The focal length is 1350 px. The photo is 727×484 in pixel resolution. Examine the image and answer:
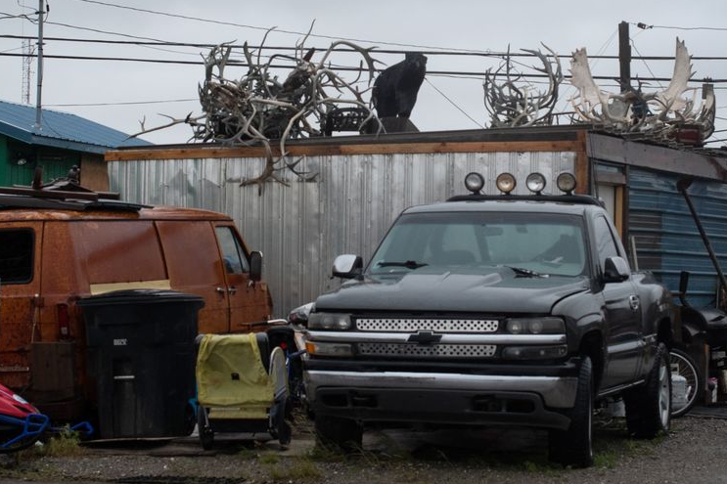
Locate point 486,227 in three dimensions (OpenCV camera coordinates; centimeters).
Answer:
(100, -12, 1095)

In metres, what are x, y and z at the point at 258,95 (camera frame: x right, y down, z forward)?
(-1.29, -1.80, 16.51)

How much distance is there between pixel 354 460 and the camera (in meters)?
10.2

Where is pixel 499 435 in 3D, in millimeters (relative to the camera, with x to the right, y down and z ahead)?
(1158, 1651, 11504)

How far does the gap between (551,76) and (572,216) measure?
6573mm

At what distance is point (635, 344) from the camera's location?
11.2 metres

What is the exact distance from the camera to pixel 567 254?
10696 mm

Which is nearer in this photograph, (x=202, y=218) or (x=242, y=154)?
(x=202, y=218)

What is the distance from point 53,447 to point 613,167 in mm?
6872

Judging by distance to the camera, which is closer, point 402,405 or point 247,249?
point 402,405

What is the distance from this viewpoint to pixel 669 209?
1552cm

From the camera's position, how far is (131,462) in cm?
1019

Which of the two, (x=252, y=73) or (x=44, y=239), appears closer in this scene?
(x=44, y=239)

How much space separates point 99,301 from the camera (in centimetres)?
1076

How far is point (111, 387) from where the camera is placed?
1081cm

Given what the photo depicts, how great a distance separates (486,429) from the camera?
11.7 metres

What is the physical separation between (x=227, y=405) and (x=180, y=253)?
2272mm

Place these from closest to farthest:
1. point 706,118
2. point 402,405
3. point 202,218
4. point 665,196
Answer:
point 402,405 → point 202,218 → point 665,196 → point 706,118

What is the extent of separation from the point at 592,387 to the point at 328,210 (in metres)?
5.91

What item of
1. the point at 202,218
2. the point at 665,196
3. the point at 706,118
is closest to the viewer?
the point at 202,218

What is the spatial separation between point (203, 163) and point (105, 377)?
18.6 ft

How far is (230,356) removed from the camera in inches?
420

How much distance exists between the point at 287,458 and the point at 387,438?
1234 mm
